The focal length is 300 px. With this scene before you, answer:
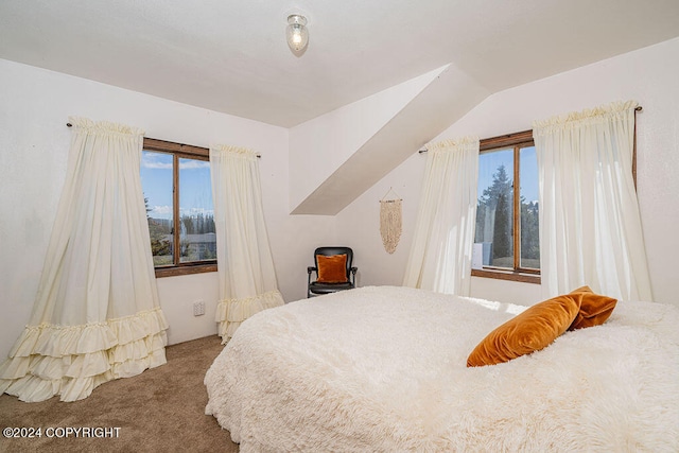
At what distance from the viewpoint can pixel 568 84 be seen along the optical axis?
2543 mm

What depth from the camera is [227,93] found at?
9.56 feet

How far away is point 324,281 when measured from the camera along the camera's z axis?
12.1 ft

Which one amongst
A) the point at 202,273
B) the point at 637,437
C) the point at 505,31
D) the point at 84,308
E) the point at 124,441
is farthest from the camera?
the point at 202,273

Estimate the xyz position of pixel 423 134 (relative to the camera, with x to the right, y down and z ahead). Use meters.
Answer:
(0.92, -1.01, 3.26)

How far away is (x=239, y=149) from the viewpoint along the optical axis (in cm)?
346

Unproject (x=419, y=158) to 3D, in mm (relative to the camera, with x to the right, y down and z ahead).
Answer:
(938, -795, 3502)

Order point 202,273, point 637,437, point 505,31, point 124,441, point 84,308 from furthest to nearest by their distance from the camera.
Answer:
point 202,273
point 84,308
point 505,31
point 124,441
point 637,437

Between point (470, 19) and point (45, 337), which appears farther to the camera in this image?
point (45, 337)

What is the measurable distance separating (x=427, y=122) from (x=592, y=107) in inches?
52.2

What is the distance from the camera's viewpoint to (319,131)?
360 centimetres

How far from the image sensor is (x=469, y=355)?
123cm

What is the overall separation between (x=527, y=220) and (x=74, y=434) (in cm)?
375

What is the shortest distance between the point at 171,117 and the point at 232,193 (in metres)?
0.96

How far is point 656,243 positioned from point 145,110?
174 inches

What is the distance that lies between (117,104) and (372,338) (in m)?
3.04

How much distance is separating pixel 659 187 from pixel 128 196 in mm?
4254

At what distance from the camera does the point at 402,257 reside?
3.68 m

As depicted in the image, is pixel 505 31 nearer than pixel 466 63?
Yes

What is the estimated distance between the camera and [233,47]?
2.14m

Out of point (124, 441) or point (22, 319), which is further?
point (22, 319)

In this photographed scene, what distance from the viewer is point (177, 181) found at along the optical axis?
126 inches

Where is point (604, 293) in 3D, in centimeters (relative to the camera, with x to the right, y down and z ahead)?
(204, 52, 231)
